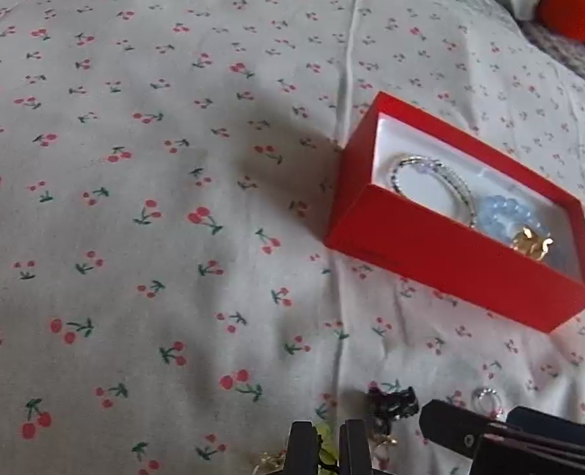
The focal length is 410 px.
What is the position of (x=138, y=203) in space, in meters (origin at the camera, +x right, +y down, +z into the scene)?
(-0.081, -0.019, 0.245)

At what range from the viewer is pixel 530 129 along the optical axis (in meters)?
0.471

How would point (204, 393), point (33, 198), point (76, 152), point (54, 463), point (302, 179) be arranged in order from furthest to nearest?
point (302, 179) → point (76, 152) → point (33, 198) → point (204, 393) → point (54, 463)

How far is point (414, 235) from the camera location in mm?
265

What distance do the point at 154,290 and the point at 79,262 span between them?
4.0 cm

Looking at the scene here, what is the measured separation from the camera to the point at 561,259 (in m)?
0.302

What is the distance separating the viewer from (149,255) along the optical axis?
22.9cm

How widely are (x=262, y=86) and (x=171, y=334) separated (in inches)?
8.11

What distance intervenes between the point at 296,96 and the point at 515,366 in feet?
0.800

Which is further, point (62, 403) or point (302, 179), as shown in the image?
point (302, 179)

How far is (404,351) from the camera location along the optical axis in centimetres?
25.0

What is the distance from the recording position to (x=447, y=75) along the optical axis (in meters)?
0.446

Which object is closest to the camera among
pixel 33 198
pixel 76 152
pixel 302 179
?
pixel 33 198

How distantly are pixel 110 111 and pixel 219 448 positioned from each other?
0.691 feet

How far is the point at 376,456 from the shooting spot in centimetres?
21.0

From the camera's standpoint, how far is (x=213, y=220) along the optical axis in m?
0.253

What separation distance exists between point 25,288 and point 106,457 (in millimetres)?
86

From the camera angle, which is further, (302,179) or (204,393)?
(302,179)

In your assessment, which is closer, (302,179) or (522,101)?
(302,179)

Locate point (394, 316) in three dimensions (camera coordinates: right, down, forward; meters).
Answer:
(0.057, 0.045, 0.266)

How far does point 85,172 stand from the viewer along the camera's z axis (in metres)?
0.246

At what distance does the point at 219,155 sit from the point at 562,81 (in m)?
0.500

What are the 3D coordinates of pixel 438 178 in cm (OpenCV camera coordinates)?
(9.5, -4.0, 30.6)
